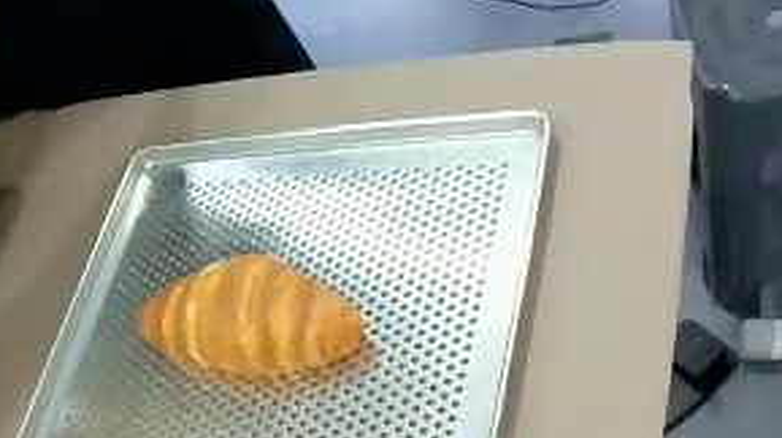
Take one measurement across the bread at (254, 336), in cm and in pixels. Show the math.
Actual size ≈ 7.2 cm
Opposite edges: (254, 252), (254, 382)
Size in the image = 382 − 252 = 130 px
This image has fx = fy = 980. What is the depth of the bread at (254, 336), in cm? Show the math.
Depth = focal length × actual size / size in the image = 980 × 7.2 / 130 = 54.3 cm
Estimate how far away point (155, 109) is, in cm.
73.3
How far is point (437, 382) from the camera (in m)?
0.50
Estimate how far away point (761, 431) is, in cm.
125.6
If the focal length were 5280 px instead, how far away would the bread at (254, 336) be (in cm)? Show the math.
Depth = focal length × actual size / size in the image = 5280 × 7.2 / 130 = 292.4 cm
